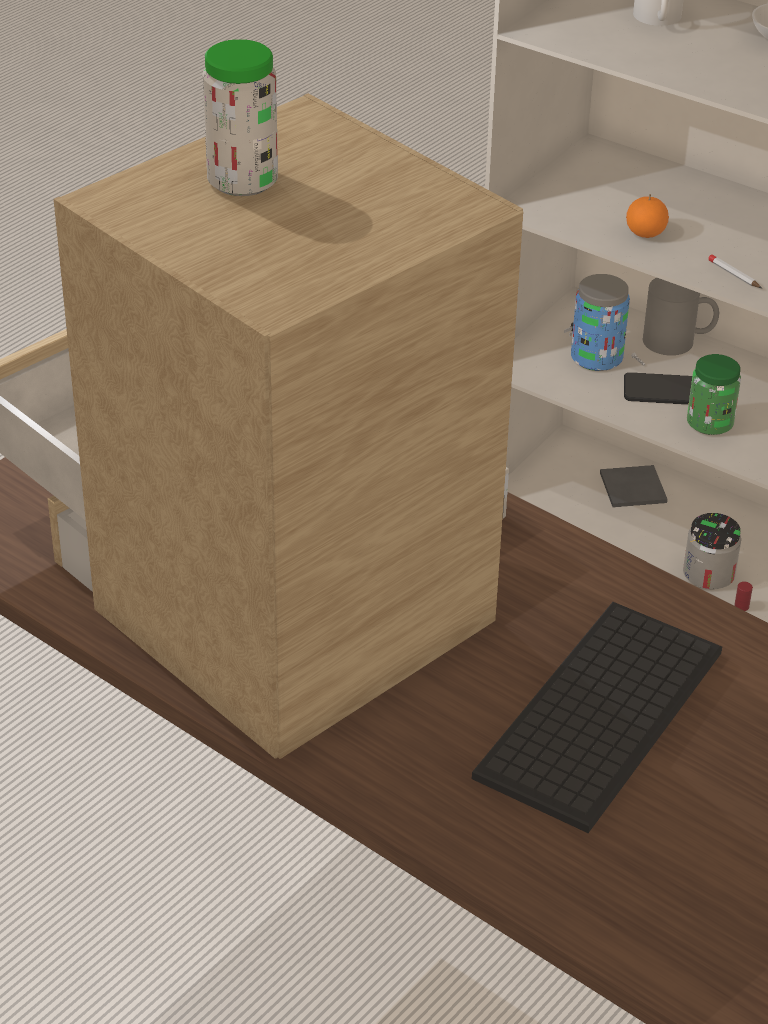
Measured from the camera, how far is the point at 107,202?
1.861 m

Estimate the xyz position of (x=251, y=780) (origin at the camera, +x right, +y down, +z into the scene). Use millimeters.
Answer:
(-201, 407, 3067)

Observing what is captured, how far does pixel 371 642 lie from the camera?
203.1 cm

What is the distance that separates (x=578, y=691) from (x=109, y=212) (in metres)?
0.680

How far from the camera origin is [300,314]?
1.723 meters

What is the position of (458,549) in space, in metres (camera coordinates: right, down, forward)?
(0.076, 0.038, 2.061)

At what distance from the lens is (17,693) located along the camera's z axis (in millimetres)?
3204

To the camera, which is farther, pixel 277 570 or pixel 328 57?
pixel 328 57

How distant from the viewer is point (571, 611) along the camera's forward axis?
2195mm

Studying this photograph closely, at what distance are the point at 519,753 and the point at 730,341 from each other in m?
1.596

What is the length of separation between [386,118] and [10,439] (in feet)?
8.744

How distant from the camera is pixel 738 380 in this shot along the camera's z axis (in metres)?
3.197

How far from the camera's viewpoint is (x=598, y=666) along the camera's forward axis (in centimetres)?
210.7

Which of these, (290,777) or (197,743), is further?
(197,743)

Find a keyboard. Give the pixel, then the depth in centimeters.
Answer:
[597, 716], 204.7 centimeters

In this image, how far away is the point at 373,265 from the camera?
178.5cm

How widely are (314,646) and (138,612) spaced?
0.238 m
